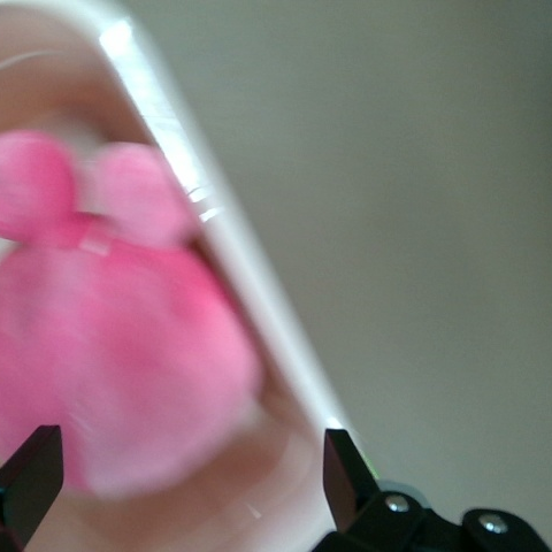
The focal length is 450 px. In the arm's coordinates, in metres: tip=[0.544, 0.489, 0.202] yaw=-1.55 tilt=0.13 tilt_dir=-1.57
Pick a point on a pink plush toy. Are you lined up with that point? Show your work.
Pink plush toy: at (102, 332)
Spot straight below the gripper: (189, 385)
Offset right in the picture ≈ -0.040 m
Offset up in the picture ≈ 0.029 m
Picture right, in the arm's axes = (cos(yaw), sin(yaw)) = (cos(-1.55), sin(-1.55)) = (0.021, -1.000)
Picture up, in the arm's axes = (-sin(yaw), cos(yaw)) = (1.000, 0.021)
Move = offset right × picture right + offset up × picture up = -0.040 × (0.021, -1.000) + 0.029 × (1.000, 0.021) = (0.028, 0.041) m
Goal = tip + move = (0.544, 0.489) + (0.028, 0.041) = (0.572, 0.530) m
Distance to move = √(0.028² + 0.041²) = 0.050 m
Lined up (within 0.02 m)? 0.050 ≥ 0.02, so no
